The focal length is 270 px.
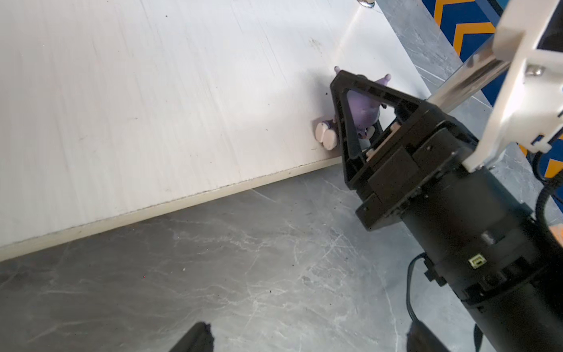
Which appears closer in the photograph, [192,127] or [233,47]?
[192,127]

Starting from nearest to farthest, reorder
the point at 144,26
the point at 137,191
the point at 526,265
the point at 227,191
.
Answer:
the point at 526,265, the point at 137,191, the point at 227,191, the point at 144,26

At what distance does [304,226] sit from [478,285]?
146 millimetres

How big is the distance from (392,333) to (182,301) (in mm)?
183

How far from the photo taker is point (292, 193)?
26.2cm

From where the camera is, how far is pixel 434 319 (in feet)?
0.834

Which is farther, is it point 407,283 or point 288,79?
point 407,283

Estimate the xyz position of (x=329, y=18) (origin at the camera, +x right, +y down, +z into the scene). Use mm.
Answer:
(52, -155, 285)

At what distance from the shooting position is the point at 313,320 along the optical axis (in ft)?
0.719

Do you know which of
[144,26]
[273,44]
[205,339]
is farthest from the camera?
[273,44]

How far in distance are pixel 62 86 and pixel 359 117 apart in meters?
0.190

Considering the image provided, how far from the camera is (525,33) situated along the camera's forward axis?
0.121 meters

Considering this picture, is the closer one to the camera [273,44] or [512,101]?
[512,101]

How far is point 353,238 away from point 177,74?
200 millimetres

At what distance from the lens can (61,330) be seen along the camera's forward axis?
0.572ft

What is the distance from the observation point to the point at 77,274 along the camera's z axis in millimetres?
188

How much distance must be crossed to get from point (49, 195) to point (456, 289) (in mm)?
215

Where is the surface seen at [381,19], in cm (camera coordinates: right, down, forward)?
(12.4, -18.0, 32.3)

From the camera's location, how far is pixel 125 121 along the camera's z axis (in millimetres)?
171

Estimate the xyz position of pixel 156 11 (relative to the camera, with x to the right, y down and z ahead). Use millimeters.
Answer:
(-89, -113, 212)

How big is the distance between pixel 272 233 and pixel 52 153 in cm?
15.1

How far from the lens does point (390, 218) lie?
0.158m

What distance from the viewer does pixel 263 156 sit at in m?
0.191
